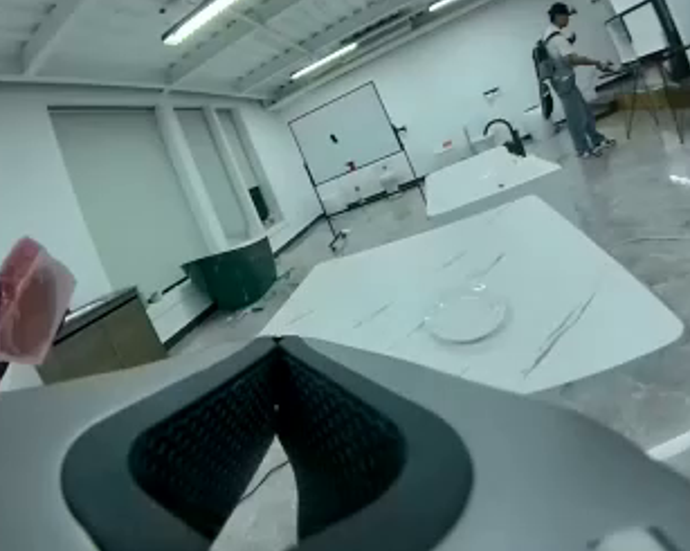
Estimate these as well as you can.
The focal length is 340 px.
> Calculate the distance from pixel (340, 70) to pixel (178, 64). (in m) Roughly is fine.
About 2.5 metres
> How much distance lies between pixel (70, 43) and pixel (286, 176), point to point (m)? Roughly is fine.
About 3.7 metres
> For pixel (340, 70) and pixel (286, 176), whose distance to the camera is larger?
Pixel (286, 176)
